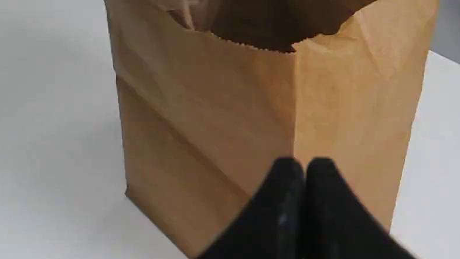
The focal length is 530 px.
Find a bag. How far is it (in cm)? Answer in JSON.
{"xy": [271, 19], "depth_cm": 50.2}
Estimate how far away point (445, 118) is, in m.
0.651
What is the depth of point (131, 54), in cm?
36.1
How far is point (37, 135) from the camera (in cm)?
57.7
